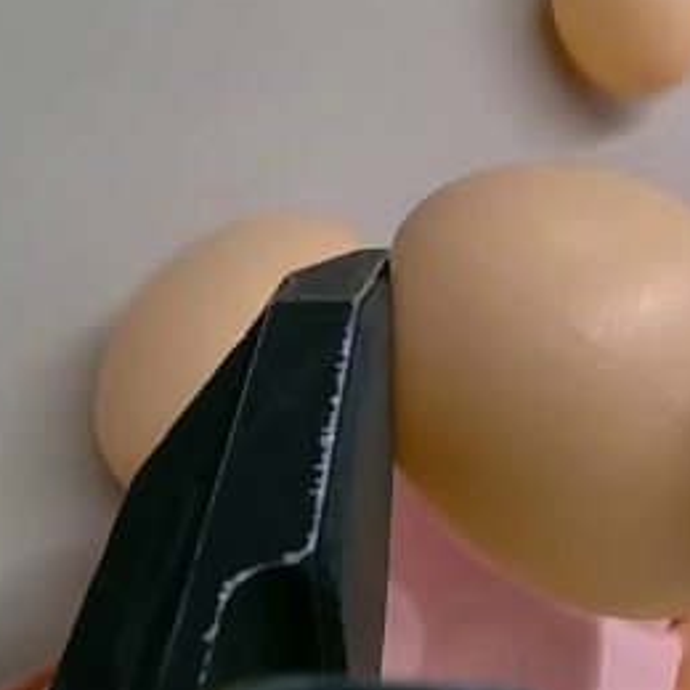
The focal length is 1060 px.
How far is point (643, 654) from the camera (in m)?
0.151
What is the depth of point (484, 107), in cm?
23.4
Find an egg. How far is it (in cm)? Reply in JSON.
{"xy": [579, 341], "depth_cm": 8.8}
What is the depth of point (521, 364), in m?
0.088
